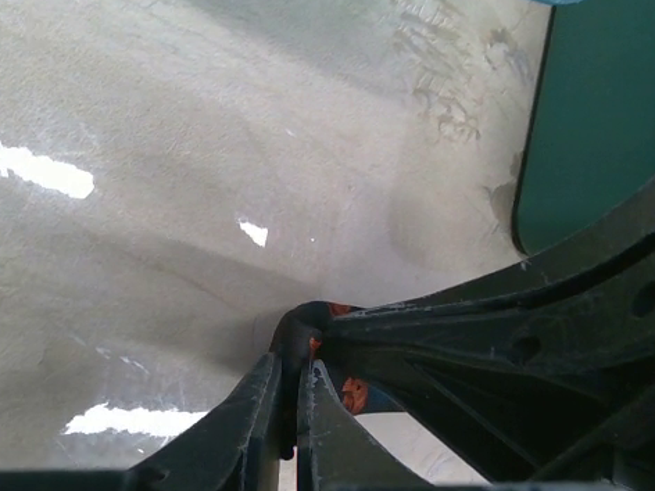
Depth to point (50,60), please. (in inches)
approximately 6.2in
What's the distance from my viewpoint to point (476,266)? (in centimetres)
approximately 29.0cm
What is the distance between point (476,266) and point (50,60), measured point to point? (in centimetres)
approximately 21.8cm
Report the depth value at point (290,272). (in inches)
approximately 8.4in
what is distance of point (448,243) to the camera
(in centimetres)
approximately 27.4cm
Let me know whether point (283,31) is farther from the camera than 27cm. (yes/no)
no
